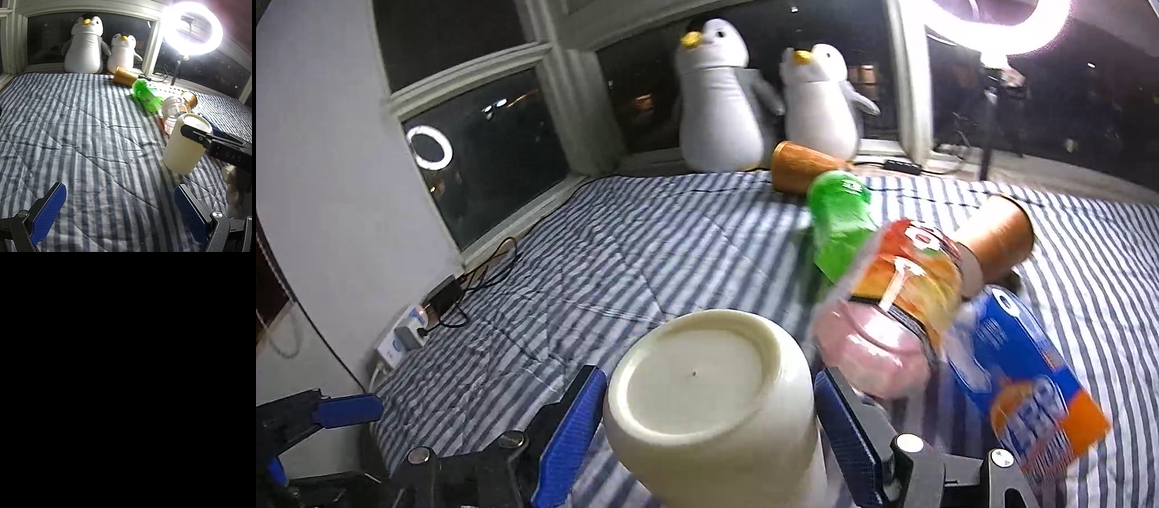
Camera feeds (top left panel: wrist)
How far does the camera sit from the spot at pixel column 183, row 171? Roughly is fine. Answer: 25 centimetres
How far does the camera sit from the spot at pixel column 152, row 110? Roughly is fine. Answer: 43 centimetres
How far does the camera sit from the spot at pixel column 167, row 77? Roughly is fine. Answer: 71 centimetres
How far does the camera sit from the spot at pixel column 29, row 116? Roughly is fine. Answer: 32 centimetres
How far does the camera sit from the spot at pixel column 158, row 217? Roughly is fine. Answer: 20 centimetres
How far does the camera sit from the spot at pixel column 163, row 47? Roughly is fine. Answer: 66 centimetres
